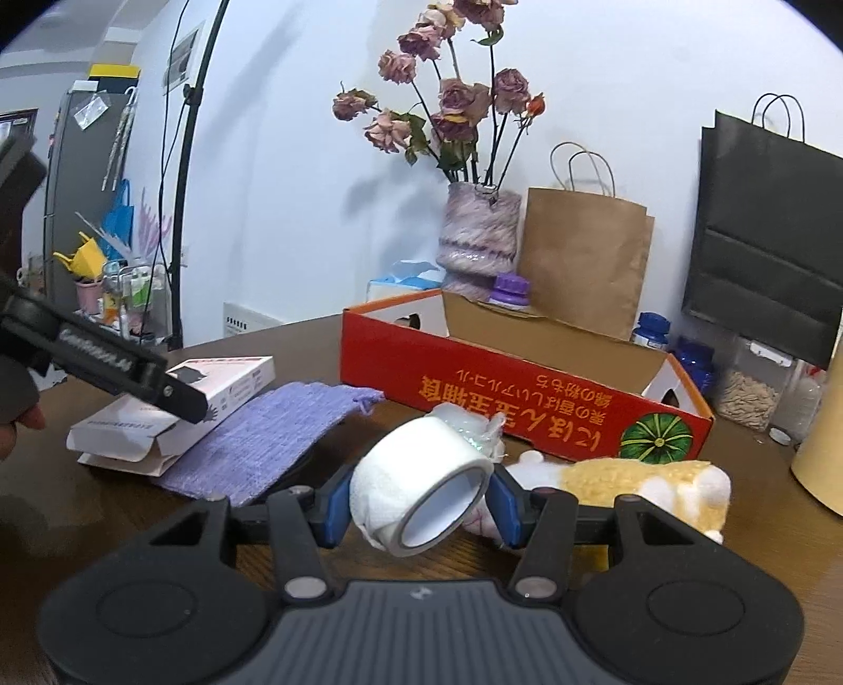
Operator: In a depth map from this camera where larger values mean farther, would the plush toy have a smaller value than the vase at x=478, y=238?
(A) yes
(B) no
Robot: A
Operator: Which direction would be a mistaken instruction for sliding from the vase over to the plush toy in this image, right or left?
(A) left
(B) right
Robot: A
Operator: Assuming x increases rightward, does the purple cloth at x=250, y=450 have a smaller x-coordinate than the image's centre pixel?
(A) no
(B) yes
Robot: B
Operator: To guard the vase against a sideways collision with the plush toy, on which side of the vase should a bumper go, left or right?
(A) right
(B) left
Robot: A
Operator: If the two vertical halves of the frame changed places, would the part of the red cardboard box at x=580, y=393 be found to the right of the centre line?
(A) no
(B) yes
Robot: A
